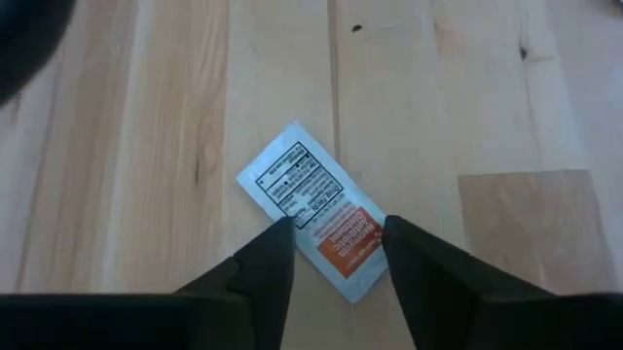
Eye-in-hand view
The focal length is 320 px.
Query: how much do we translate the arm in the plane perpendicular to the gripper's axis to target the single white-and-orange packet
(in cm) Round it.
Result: 1 centimetre left, 1 centimetre up
